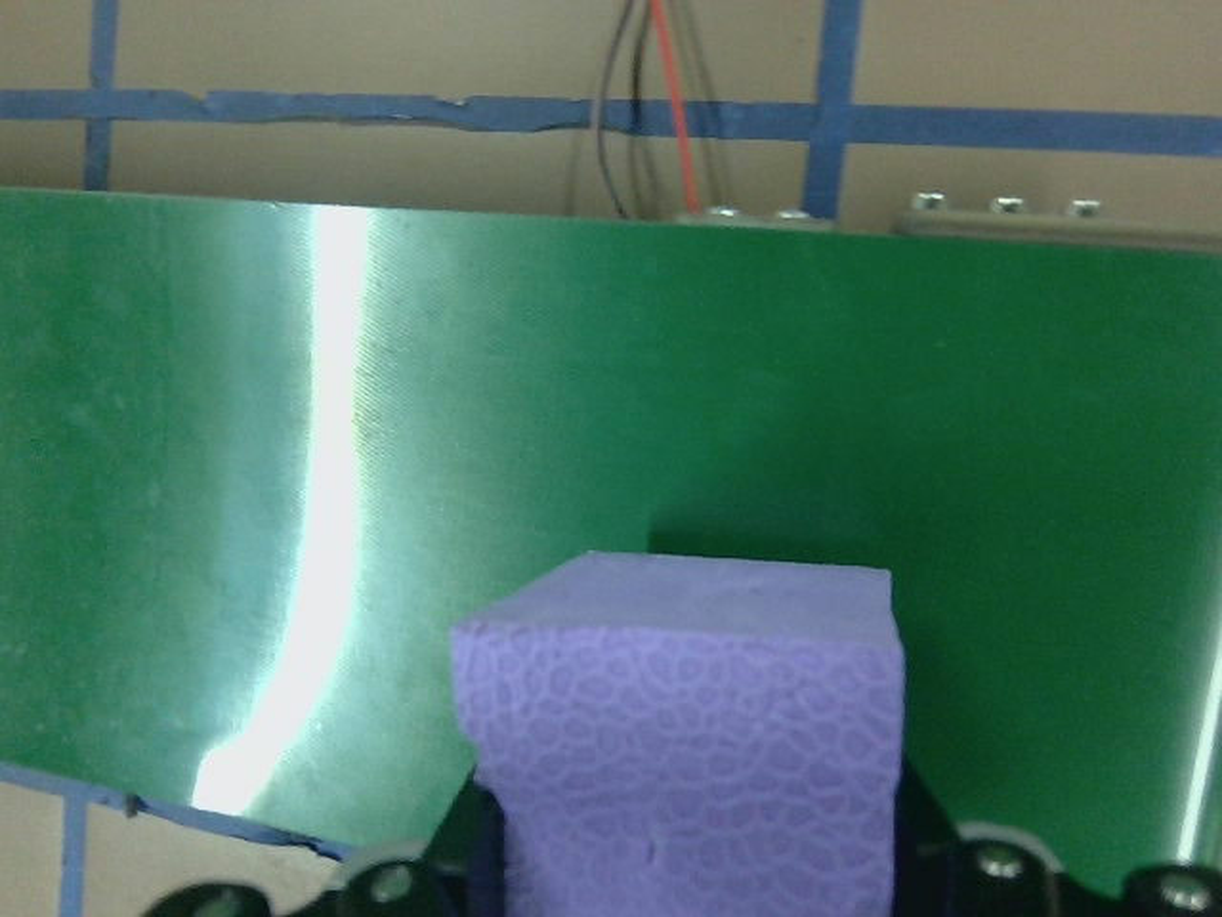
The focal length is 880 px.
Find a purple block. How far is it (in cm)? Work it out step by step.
Location: (684, 721)
Opposite edges: (468, 735), (900, 735)
Apparent size = 900 − 468 = 432 px
Actual size ≈ 6.1 cm
Depth = focal length × actual size / apparent size = 880 × 6.1 / 432 = 12.4 cm
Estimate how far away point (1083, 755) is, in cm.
17.0
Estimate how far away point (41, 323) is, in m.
0.217
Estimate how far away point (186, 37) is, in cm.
28.1
